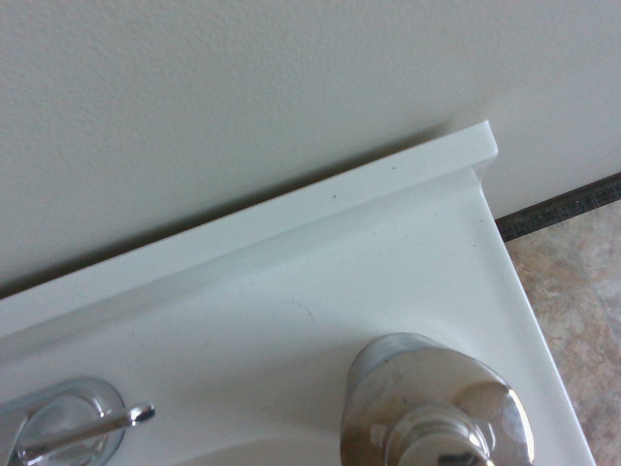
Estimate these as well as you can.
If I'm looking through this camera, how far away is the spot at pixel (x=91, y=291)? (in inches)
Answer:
11.1
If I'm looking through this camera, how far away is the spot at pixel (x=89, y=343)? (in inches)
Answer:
13.0
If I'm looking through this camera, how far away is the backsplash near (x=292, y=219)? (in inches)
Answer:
11.0
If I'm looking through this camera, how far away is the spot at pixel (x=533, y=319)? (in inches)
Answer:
12.6
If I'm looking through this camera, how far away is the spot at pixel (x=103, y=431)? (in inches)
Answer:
10.2
